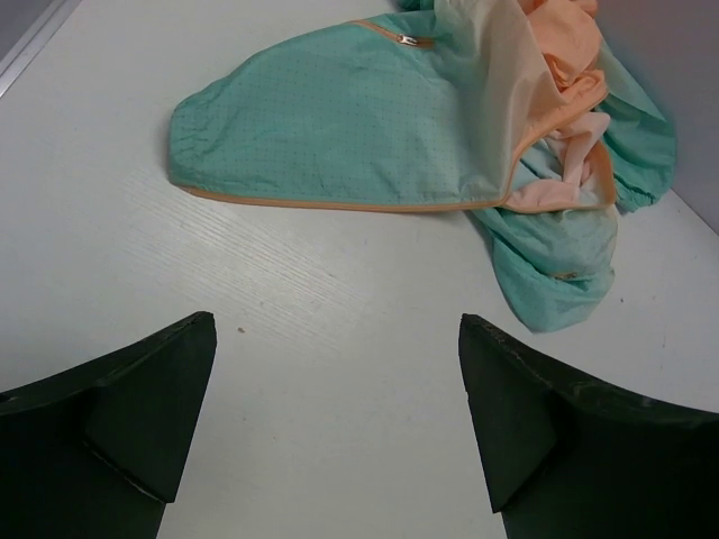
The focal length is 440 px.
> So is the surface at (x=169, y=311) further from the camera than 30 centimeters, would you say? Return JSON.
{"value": true}
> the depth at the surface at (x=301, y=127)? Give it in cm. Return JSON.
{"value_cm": 41.5}
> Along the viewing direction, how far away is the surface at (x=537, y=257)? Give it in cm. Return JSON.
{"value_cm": 49.7}
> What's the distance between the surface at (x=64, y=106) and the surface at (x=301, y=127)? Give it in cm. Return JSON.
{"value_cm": 19.6}
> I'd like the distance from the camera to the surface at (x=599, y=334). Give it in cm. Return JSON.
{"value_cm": 59.4}
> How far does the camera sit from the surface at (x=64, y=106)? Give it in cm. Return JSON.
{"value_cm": 35.3}
